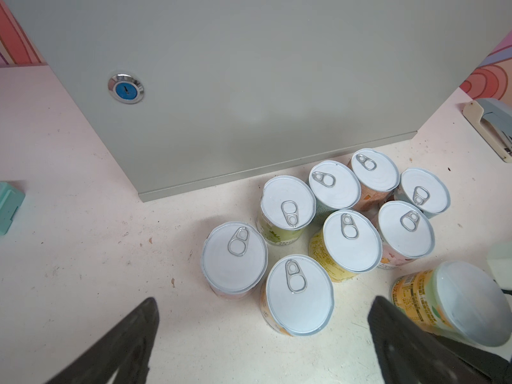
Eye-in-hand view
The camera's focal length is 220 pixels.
(1) does the gripper need to shift right to line up with the taller yellow-orange can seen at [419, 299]
Solution: Yes
(2) What's the along-axis gap between the gripper tips and the taller yellow-orange can? Measure in centimeters. Digits only.
Solution: 10.7
